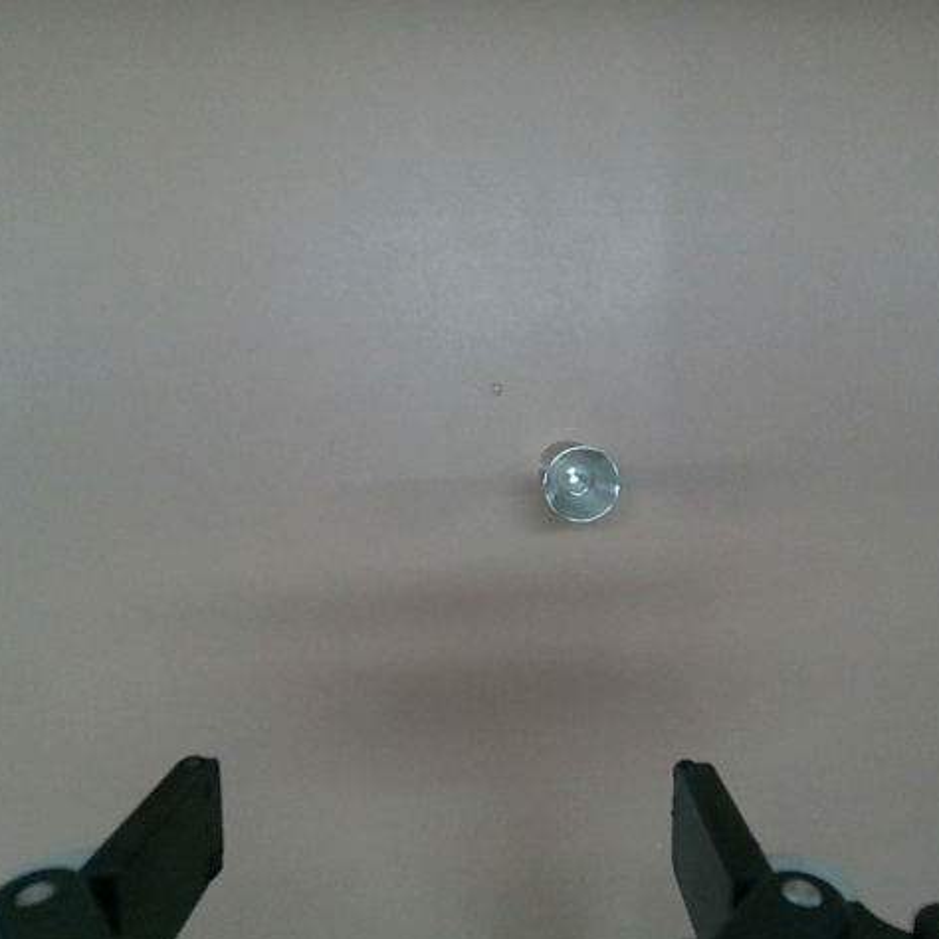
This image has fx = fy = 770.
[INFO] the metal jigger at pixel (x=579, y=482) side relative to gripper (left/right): right
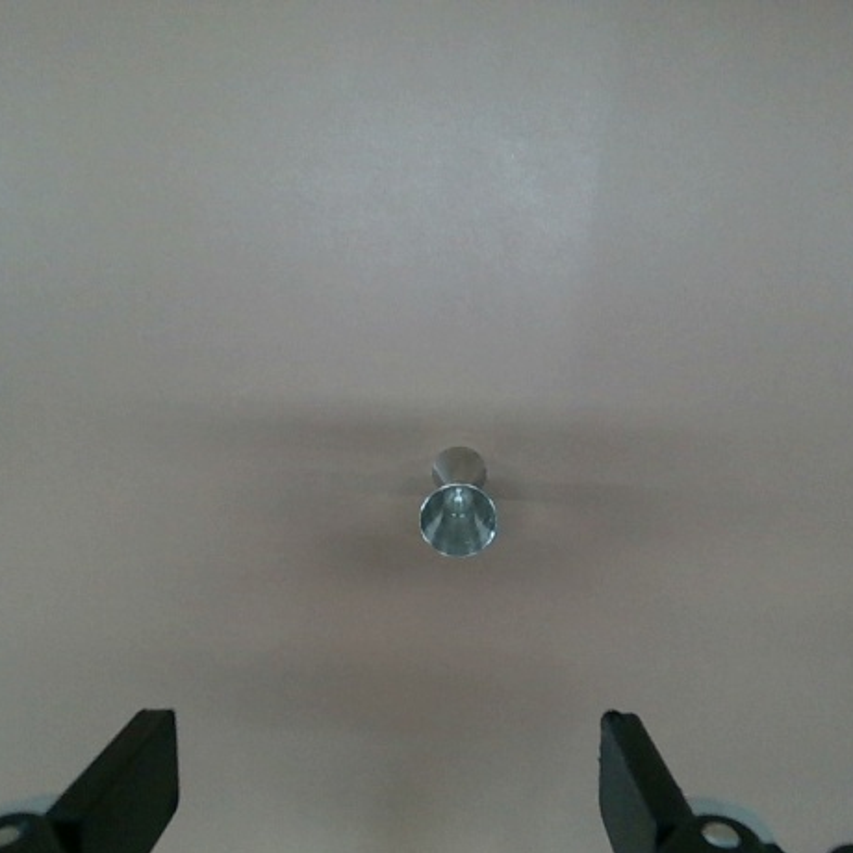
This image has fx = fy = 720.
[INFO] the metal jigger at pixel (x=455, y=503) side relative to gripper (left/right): right
